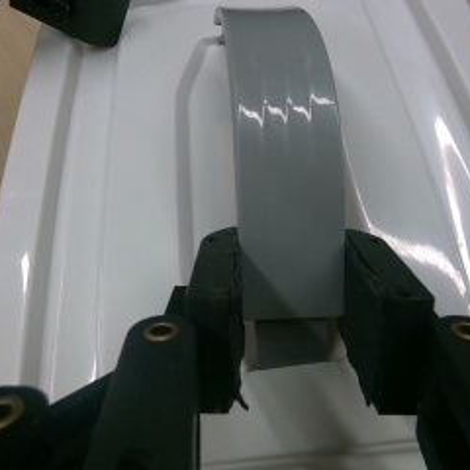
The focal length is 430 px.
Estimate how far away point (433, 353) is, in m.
0.070
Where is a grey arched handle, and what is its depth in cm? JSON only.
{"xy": [284, 112], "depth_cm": 9.3}
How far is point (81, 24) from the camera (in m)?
0.167
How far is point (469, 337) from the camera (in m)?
0.068
